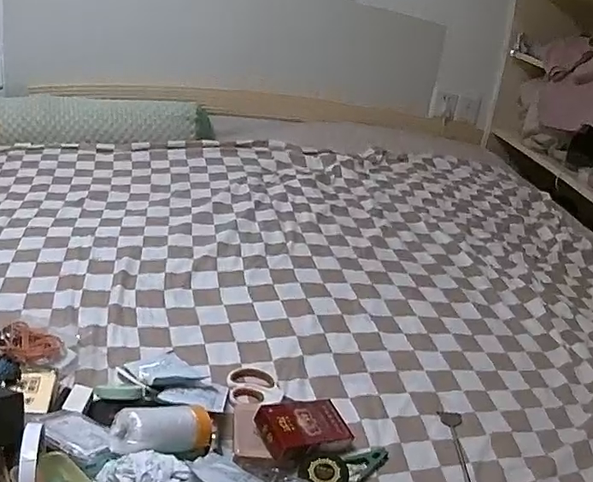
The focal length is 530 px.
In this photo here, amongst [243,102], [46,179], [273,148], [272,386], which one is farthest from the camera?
[243,102]

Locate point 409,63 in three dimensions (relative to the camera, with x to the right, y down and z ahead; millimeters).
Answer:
(345, -513, 1447)

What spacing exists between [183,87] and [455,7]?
0.82 metres

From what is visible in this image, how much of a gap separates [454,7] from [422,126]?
0.38m

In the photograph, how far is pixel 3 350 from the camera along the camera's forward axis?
1.694 feet

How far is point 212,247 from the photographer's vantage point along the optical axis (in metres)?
0.81

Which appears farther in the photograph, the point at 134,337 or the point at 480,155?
the point at 480,155

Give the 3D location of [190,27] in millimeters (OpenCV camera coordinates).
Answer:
(-231, -546, 1244)

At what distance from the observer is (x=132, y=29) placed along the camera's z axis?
1.20m

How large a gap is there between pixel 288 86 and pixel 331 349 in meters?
0.92

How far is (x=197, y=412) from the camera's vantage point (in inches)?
17.49

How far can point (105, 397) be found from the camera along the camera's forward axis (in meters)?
0.48

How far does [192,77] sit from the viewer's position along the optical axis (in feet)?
4.29

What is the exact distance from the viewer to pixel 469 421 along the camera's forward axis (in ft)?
1.89

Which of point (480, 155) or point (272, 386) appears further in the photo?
point (480, 155)

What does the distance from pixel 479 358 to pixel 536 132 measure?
1.00 meters

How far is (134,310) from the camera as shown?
0.65 metres

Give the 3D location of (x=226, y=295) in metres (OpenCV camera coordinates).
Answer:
(-0.095, 0.074, 0.712)

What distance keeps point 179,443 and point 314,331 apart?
0.957ft

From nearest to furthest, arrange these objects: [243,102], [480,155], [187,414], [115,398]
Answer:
1. [187,414]
2. [115,398]
3. [243,102]
4. [480,155]

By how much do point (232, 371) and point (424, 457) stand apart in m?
0.23

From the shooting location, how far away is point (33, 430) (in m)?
0.33

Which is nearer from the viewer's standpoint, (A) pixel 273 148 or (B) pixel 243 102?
(A) pixel 273 148
